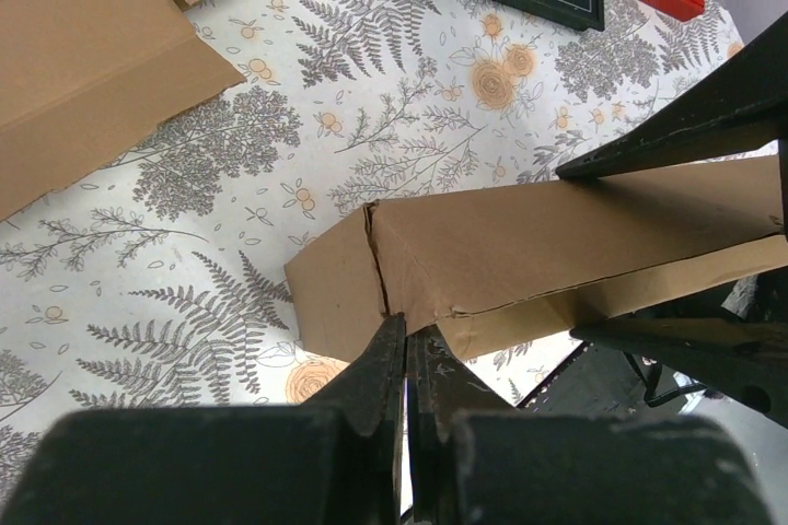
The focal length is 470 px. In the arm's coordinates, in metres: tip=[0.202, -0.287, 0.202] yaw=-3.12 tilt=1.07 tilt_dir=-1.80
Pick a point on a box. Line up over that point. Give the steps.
Box: pixel (511, 263)
Spot straight below the gripper: (354, 328)
Gap right in the picture ≈ 0.021 m
Gap up in the picture ≈ 0.019 m
Picture right, in the arm's axes = (cos(yaw), sin(yaw)) = (cos(-3.12), sin(-3.12)) = (-1.000, -0.022)
Picture up, in the arm's axes = (-sin(yaw), cos(yaw)) = (0.022, -1.000)
Move = gap right × picture right + gap up × picture up = 0.021 × (-1.000, -0.022) + 0.019 × (0.022, -1.000) = (-0.021, -0.019) m
New position = tip + move = (0.202, -0.287) + (-0.021, -0.019) = (0.181, -0.306) m
Distance to move = √((-0.021)² + (-0.019)²) = 0.028 m
Lined up before moving (within 0.02 m)? 0.028 ≥ 0.02, so no
